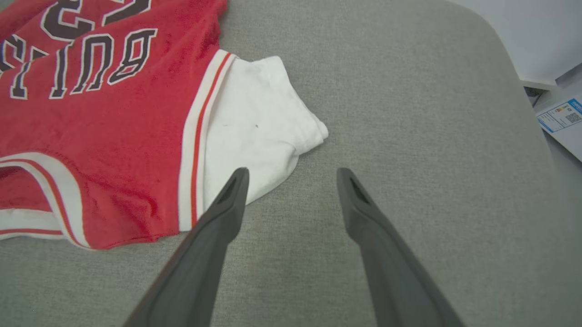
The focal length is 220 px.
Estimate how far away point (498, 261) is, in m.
0.18
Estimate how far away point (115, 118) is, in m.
0.18
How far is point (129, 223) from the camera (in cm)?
14.7
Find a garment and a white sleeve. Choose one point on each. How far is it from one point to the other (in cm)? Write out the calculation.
Garment: at (116, 67), depth ~ 20.1 cm
White sleeve: at (265, 128), depth ~ 18.2 cm
Difference across the image ~ 15.5 cm
Depth difference = 20.1 - 18.2 = 1.9 cm
Total distance = sqrt(difference across the image**2 + depth difference**2) = sqrt(15.5**2 + 1.9**2) = 15.6 cm
